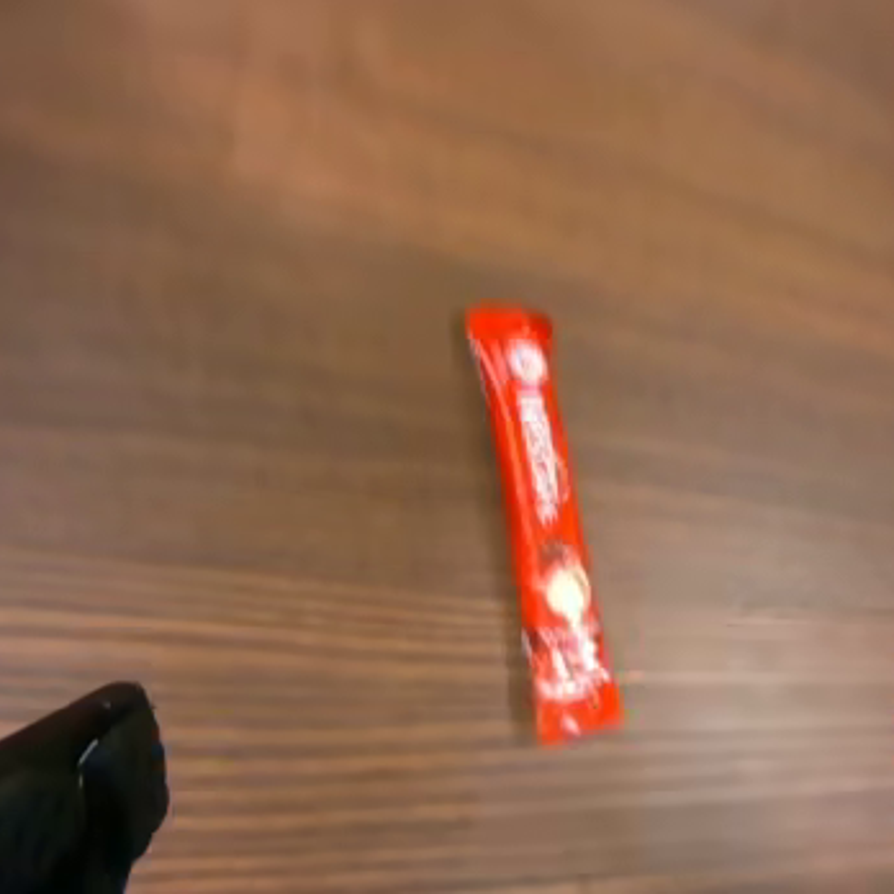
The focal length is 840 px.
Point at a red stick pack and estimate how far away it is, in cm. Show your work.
Location: (576, 692)
Opposite edges: (507, 310), (581, 732)
Apparent span = √((581 - 507)² + (732 - 310)²) = 428 px
True span ≈ 15.2 cm
Distance from the camera = focal length · true span / apparent span = 840 · 15.2 / 428 = 29.8 cm
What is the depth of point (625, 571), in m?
0.318
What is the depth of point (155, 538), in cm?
24.4
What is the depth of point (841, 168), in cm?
42.2
